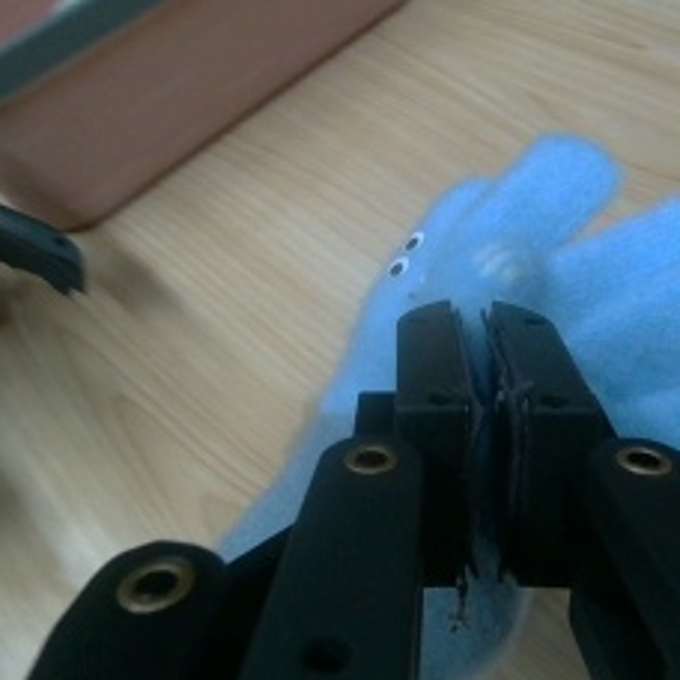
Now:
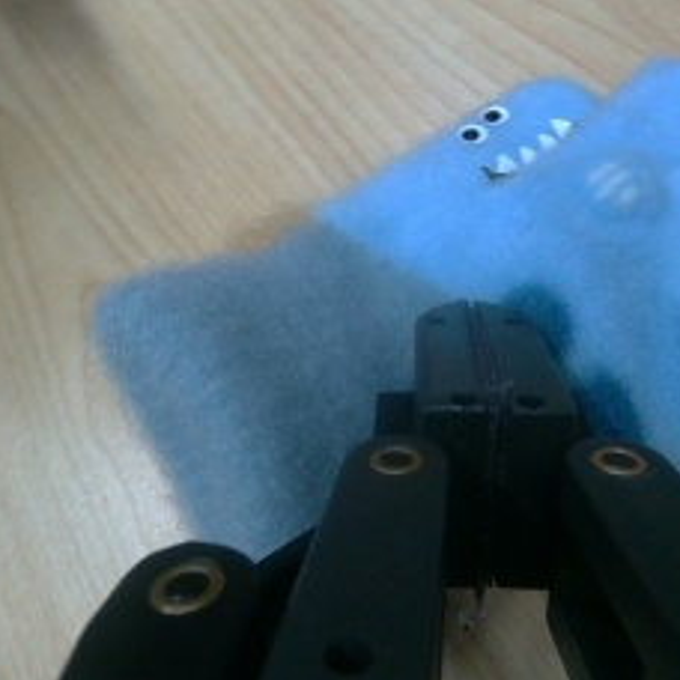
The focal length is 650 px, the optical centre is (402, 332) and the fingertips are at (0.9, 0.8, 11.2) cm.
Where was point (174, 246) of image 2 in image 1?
[254, 463]
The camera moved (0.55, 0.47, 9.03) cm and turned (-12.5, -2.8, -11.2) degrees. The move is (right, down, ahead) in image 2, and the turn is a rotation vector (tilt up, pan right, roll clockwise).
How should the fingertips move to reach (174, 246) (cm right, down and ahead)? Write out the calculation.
Match in image 1: (254, 463)
Lens distortion: small
Corrected for the turn = (254, 463) rotated by (12.5, 2.8, 11.2) degrees = (281, 292)
Parallax in x = 281 - 174 = 107 px
Pixels from centre = 281 - 402 = -121 px
Depth = (focal length · move right - pixels from centre · move ahead) / parallax = (650 · 0.55 - (-121) · 9.03) / 107 = (357.5 - (-1092.63)) / 107 = 1450.13 / 107 = 13.6 cm
Right of the camera = (x - centre x) · depth / focal length = (174 - 402) · 13.6 / 650 = -4.8 cm
Down from the camera = (y - centre y) · depth / focal length = (246 - 332) · 13.6 / 650 = -1.8 cm
Offset = (right, down, depth) - fingertips = (-4.8, -1.8, 13.6) - (0.9, 0.8, 11.2) = (-5.7, -2.6, 2.4) cm
Between the fingers? no
